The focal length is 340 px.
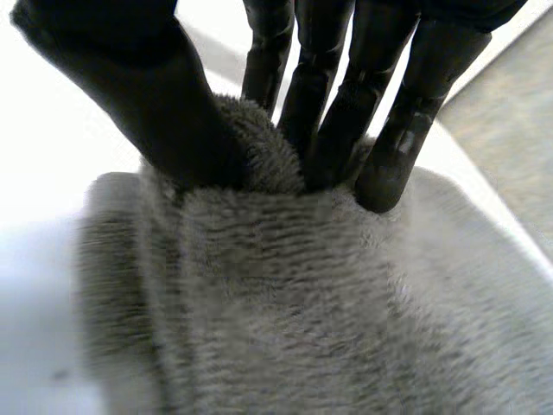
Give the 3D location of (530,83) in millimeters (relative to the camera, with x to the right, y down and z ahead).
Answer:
(507, -239, 663)

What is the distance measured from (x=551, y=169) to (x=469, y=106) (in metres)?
0.231

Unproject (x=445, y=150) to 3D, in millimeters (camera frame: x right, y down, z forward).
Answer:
(328, -103, 647)

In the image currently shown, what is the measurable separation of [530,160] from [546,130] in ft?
0.196

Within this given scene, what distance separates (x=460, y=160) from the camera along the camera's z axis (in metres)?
0.679

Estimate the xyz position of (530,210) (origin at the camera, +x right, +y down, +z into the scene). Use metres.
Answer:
(0.463, 0.011, 0.608)

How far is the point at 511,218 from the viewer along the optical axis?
61.4 centimetres

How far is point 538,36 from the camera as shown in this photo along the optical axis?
2.214ft

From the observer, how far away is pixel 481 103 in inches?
29.04

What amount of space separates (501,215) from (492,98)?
0.291m

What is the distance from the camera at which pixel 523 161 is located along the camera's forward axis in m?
0.639

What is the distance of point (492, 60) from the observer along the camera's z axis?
73.8 centimetres

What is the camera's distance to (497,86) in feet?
2.356

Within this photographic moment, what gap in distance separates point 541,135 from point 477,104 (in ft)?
0.520

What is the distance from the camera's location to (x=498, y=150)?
2.236ft

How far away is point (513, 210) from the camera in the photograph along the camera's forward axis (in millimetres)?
630
